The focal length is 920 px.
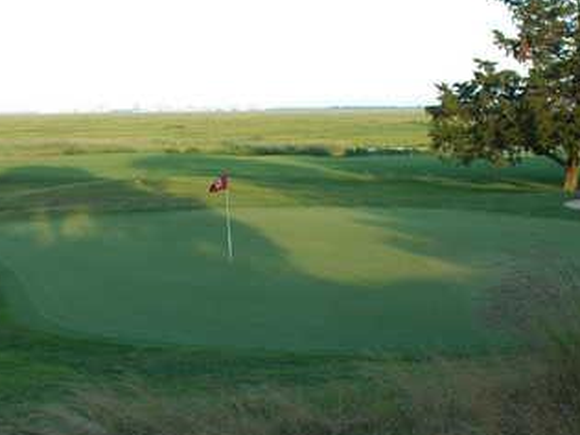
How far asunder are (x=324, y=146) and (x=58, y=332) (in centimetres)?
5297

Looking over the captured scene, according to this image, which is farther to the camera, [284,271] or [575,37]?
[575,37]

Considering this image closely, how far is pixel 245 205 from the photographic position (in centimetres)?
2549

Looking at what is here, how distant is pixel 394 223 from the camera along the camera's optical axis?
18.2 m

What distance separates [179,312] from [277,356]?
8.04 ft

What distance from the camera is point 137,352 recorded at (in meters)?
9.20

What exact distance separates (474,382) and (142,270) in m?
8.93

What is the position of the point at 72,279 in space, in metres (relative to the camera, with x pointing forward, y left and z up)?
(13.67, 3.24, -0.92)

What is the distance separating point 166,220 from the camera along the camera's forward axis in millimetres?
20296

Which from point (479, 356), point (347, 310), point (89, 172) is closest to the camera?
point (479, 356)

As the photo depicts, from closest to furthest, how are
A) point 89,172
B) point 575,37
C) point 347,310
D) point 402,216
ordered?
point 347,310 < point 402,216 < point 575,37 < point 89,172

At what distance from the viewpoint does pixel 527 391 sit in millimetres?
5352

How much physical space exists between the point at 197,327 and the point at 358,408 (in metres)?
4.59

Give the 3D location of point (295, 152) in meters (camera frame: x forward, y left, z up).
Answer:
(58.88, -0.34, 4.14)

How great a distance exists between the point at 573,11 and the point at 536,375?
99.7 feet

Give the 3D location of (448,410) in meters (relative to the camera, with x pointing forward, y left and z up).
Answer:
(5.39, -0.92, -1.12)

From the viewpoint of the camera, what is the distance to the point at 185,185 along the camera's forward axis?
1238 inches

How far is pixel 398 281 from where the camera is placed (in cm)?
1231

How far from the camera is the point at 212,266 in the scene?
555 inches

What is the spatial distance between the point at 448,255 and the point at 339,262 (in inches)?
66.8

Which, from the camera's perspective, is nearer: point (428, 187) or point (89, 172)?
point (428, 187)

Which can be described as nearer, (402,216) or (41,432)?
(41,432)

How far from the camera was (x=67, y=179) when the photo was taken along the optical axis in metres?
38.1
